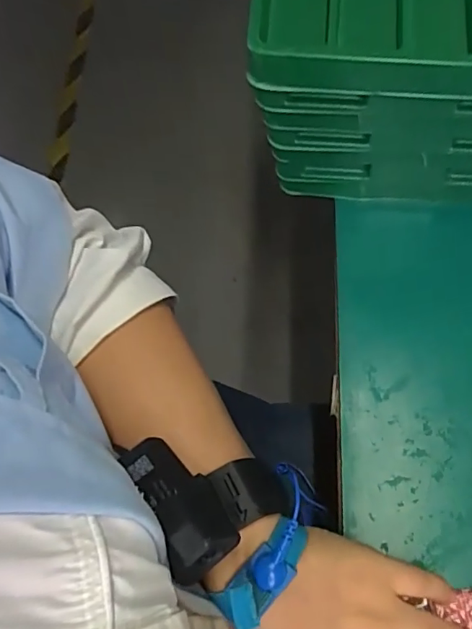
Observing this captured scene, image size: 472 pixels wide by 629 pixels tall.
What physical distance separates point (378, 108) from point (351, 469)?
0.737 feet

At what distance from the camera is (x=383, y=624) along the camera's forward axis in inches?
8.67

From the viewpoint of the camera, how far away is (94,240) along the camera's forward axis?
0.313m

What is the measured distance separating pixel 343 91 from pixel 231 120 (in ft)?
5.125

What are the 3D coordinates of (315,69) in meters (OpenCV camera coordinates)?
(0.049, -0.133, 0.297)

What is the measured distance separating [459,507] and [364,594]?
91 millimetres

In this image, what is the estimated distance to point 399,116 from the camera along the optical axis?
1.024ft

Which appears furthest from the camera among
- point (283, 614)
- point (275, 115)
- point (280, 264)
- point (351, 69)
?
point (280, 264)

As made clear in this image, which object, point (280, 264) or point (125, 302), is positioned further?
point (280, 264)

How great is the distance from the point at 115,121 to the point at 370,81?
1.750m

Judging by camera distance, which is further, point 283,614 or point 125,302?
point 125,302

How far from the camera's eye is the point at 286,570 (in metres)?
0.231

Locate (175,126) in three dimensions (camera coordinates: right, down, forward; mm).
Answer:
(-167, -605, 1861)

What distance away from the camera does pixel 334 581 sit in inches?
9.16

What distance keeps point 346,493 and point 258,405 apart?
0.793 ft

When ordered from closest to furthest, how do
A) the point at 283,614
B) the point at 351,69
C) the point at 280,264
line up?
the point at 283,614
the point at 351,69
the point at 280,264

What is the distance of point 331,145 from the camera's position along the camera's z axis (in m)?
0.346

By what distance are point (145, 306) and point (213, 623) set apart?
0.600 ft

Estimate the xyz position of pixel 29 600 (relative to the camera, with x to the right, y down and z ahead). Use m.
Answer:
(-0.057, 0.083, 0.144)

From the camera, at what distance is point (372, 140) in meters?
0.334

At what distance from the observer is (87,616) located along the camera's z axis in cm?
14.9

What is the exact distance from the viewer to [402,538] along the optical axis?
27.4 centimetres

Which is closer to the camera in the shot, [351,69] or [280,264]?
[351,69]
